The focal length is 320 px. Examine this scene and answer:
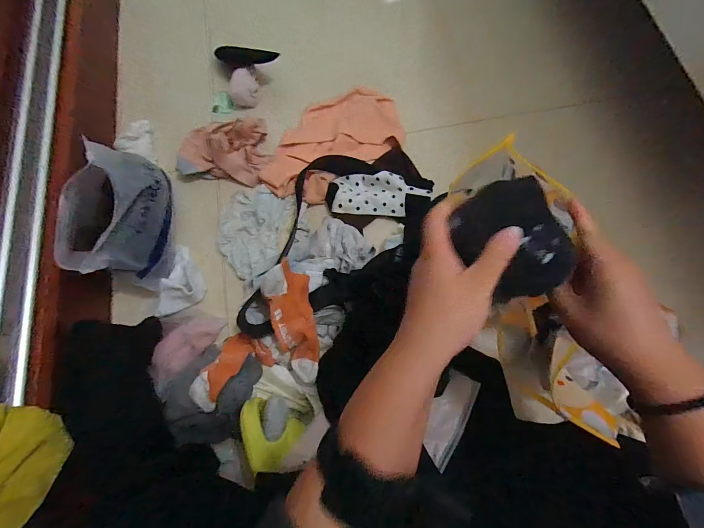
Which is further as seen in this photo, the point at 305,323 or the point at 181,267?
the point at 181,267

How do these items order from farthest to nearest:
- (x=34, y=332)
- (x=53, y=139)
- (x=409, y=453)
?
(x=53, y=139) > (x=34, y=332) > (x=409, y=453)

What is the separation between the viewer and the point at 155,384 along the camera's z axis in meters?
0.45

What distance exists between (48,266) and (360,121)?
51.9 centimetres

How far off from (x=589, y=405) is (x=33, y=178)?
0.77 metres

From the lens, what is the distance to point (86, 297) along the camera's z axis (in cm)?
46.0

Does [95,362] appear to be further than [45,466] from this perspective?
Yes

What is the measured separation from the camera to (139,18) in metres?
0.68

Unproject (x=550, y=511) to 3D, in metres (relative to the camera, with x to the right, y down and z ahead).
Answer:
(0.240, 0.300, 0.390)

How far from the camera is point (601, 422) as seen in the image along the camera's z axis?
1.111 feet

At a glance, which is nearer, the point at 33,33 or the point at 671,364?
the point at 671,364

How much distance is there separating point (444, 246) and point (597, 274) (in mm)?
117

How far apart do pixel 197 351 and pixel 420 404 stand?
1.238 ft

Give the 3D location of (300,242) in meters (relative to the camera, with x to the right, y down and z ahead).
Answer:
(-0.084, -0.035, 0.525)

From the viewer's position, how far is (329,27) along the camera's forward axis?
747 millimetres

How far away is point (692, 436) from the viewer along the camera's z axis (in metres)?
0.20

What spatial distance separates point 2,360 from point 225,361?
25.4 centimetres

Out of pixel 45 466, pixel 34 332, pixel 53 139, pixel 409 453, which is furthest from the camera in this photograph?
pixel 53 139

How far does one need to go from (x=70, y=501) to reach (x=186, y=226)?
1.269ft

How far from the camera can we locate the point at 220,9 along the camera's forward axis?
2.278 ft

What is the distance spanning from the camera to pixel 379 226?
0.54 metres

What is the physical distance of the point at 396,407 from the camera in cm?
20.8

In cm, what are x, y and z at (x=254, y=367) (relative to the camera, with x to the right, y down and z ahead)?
(-13.6, 14.5, 45.1)
